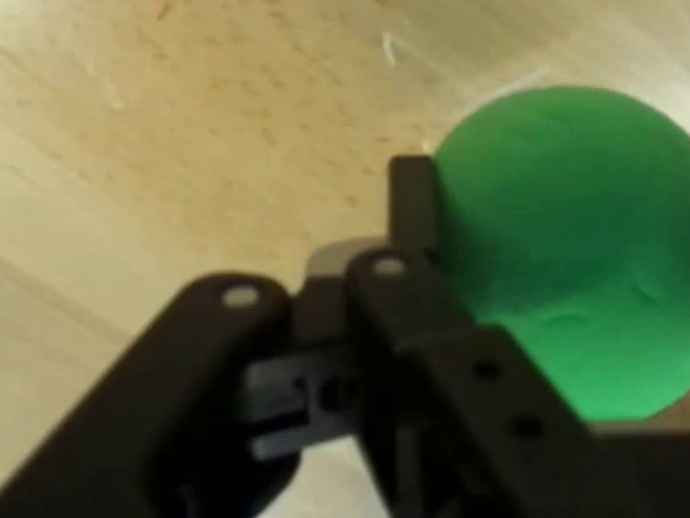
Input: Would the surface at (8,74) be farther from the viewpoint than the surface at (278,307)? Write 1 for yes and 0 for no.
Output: 1
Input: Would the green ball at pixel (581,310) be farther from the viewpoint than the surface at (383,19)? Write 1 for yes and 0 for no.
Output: 0
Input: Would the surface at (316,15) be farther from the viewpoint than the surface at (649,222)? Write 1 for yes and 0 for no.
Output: 1
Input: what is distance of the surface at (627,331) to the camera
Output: Close to 5.4 inches.
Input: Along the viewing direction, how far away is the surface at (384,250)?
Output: It's about 5.0 inches away.
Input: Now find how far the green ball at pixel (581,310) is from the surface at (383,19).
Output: 3.4 inches or so.
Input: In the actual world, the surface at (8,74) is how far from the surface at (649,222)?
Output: About 5.9 inches.
